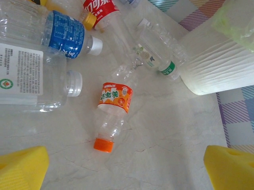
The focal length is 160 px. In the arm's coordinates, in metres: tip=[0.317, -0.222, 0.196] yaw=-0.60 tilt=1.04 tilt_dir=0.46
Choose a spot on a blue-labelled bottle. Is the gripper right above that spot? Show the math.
Blue-labelled bottle: at (59, 32)
Where the gripper would land: (46, 158)
Offset right in the image ~ -0.029 m (measured in the arm's xy plane; from this camera angle, the point appears right of the landing spot)
Offset up in the image ~ 0.162 m
Image right, in the arm's axes = (cos(yaw), sin(yaw)) = (cos(-0.60), sin(-0.60)) = (0.825, -0.565)
Image up, in the arm's axes = (-sin(yaw), cos(yaw)) = (0.565, 0.825)
Move = offset right * image right + offset up * image up = -0.029 * (0.825, -0.565) + 0.162 * (0.565, 0.825) = (0.068, 0.150) m
New position = tip + move = (0.317, -0.222) + (0.068, 0.150) = (0.385, -0.072) m
Distance to move = sqrt(0.068**2 + 0.150**2) = 0.165 m
Lined up (within 0.02 m)? 0.165 >= 0.02, so no
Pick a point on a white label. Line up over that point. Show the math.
White label: at (23, 75)
Where the gripper would land: (46, 158)
Offset right in the image ~ -0.054 m
Offset up in the image ~ 0.090 m
Image right, in the arm's axes = (cos(yaw), sin(yaw)) = (cos(-0.60), sin(-0.60)) = (0.825, -0.565)
Image up, in the arm's axes = (-sin(yaw), cos(yaw)) = (0.565, 0.825)
Move = offset right * image right + offset up * image up = -0.054 * (0.825, -0.565) + 0.090 * (0.565, 0.825) = (0.006, 0.105) m
New position = tip + move = (0.317, -0.222) + (0.006, 0.105) = (0.323, -0.117) m
Distance to move = sqrt(0.006**2 + 0.105**2) = 0.105 m
Already lined up (within 0.02 m)? 0.105 >= 0.02, so no
